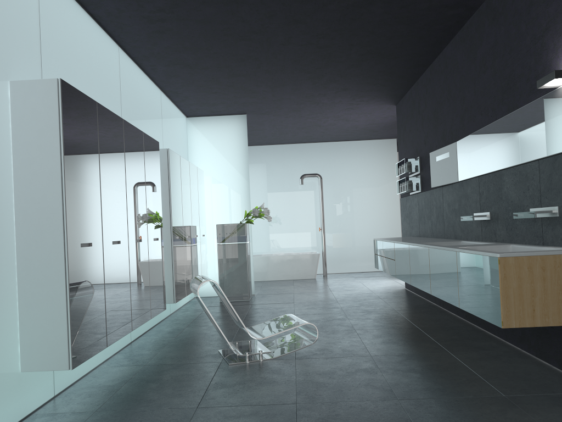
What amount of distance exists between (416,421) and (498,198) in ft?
9.63

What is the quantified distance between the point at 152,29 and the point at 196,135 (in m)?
4.44

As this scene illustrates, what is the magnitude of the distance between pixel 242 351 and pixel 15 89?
3.17 metres

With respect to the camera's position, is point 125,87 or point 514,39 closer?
point 514,39

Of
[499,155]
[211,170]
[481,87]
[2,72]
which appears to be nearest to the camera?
[2,72]

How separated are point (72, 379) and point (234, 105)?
630 centimetres

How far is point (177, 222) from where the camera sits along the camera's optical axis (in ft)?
23.9

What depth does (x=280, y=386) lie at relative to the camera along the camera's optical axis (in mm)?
4179

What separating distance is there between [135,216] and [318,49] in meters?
3.40

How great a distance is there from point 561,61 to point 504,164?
50.7 inches

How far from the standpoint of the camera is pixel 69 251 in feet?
12.2

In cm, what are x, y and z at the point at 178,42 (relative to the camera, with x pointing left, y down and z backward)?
(131, -229, -621)

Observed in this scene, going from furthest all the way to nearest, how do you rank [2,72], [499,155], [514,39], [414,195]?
[414,195] → [499,155] → [514,39] → [2,72]

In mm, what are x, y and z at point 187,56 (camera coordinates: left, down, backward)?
(1289, -2280, -6743)

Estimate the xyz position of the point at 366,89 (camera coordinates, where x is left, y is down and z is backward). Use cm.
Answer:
(-154, -238, -880)

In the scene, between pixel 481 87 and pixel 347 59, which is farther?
pixel 347 59

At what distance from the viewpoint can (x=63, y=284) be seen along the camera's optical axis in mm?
3683

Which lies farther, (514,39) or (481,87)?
(481,87)

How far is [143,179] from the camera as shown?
5683 millimetres

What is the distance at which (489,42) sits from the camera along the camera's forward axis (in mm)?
5372

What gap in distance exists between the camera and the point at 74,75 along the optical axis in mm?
4872

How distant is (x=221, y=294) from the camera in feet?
16.6

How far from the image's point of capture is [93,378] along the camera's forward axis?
15.3ft
